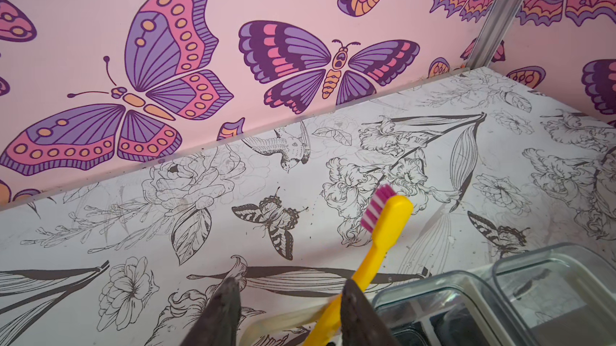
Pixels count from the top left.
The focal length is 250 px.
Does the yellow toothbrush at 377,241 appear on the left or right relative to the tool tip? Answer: I'd say right.
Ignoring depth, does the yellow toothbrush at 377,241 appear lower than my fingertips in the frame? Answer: No.
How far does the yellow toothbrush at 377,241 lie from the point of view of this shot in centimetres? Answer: 10.6 centimetres or so.
